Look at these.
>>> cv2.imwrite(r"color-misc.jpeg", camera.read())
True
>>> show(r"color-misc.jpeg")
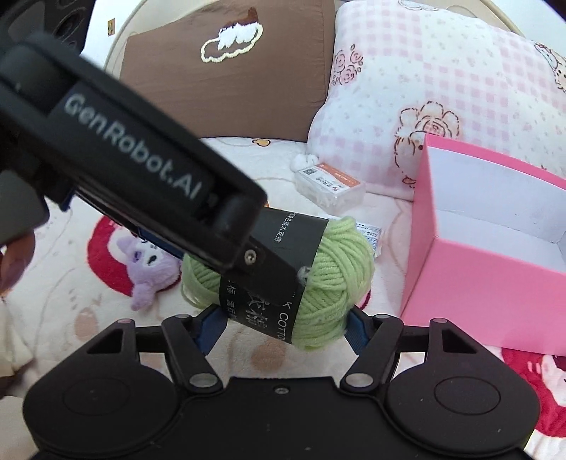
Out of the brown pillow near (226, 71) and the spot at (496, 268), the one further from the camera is the brown pillow near (226, 71).
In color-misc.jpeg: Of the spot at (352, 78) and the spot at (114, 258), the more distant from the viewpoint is the spot at (352, 78).
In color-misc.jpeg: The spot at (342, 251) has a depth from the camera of 12 cm.
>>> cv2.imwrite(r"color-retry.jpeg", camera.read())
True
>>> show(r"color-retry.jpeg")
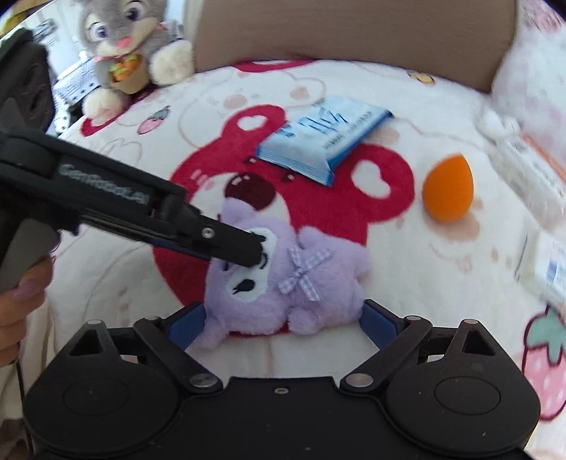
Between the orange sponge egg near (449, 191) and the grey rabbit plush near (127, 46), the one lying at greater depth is the grey rabbit plush.
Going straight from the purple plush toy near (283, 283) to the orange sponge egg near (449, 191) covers 13 cm.
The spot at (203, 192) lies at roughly 24 cm from the camera.
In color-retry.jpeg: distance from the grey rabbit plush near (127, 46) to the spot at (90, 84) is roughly 79 cm
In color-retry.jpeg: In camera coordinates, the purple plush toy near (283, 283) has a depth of 13 cm.
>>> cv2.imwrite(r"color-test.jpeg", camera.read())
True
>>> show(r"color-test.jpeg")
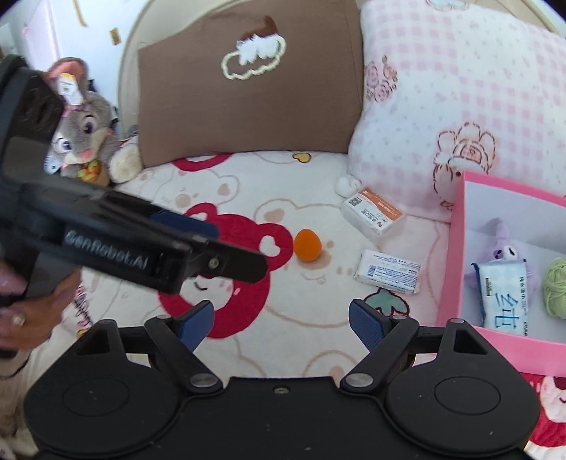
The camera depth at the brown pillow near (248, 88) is 44 cm.
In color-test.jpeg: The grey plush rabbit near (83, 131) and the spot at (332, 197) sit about 60 cm from each other.
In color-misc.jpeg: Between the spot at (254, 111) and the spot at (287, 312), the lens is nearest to the spot at (287, 312).
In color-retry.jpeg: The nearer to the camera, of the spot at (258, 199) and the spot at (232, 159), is the spot at (258, 199).
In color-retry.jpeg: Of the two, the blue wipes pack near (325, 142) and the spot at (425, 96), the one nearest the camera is the blue wipes pack near (325, 142).
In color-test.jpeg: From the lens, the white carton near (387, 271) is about 31 cm away.
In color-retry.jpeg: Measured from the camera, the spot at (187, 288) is 18 cm away.
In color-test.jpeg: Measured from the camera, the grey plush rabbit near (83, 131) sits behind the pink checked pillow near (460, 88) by 20 cm.
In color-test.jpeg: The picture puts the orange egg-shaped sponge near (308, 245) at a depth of 35 cm.
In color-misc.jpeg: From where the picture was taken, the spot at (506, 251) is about 25 cm away.
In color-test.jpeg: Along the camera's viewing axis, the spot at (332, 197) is 43 cm out.
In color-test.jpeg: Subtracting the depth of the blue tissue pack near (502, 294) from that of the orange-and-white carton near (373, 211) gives 13 cm.
